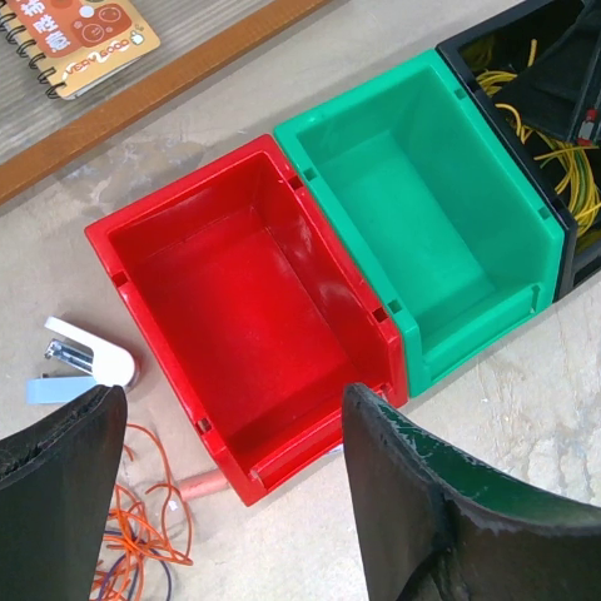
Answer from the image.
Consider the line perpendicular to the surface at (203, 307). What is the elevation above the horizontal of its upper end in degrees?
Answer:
90
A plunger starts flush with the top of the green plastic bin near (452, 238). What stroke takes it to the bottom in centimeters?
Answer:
7.7
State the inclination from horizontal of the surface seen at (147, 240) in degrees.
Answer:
89
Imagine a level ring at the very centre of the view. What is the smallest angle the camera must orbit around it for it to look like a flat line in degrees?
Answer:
75
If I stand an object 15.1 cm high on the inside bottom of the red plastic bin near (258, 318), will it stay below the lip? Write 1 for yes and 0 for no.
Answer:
0
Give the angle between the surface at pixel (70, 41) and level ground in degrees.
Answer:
2
